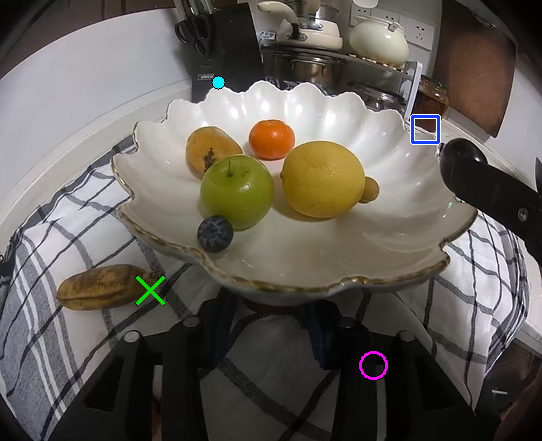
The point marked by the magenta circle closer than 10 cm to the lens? yes
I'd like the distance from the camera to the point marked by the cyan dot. about 30.0 cm
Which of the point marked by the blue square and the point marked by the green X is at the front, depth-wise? the point marked by the green X
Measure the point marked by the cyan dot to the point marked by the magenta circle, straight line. about 41.8 cm
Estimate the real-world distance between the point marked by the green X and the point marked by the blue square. about 60.7 cm
